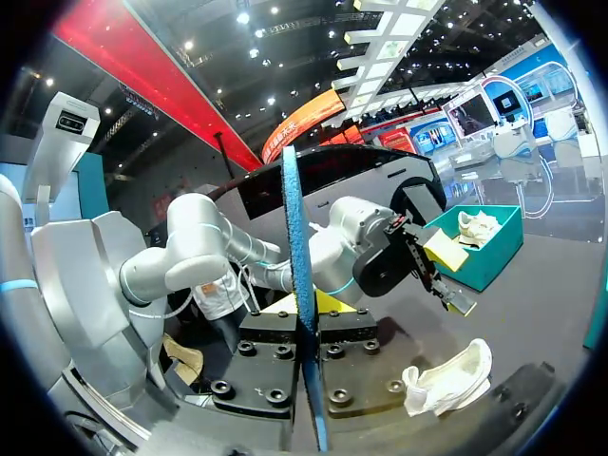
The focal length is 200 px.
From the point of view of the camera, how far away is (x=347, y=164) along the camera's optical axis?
2.711 meters

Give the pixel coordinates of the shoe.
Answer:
[451,381]

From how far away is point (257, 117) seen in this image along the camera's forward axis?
6361mm

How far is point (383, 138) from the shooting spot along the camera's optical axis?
22.282ft

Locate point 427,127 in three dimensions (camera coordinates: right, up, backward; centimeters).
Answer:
(461.9, 351.7, -620.4)

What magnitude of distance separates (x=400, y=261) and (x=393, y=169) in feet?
9.083

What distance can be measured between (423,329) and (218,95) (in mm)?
6628

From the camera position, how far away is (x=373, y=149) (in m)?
2.687

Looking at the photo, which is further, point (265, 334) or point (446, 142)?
point (446, 142)

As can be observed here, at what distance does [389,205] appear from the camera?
2717 mm

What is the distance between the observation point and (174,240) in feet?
1.078

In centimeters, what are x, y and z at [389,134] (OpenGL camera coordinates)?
(307.7, 322.0, -677.1)

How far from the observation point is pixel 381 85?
6211 millimetres

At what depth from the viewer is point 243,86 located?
490.6cm

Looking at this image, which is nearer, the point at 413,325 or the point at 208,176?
the point at 413,325

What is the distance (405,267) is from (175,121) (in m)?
6.783

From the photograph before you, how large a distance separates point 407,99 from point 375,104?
1587 mm

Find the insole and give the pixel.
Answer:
[293,238]
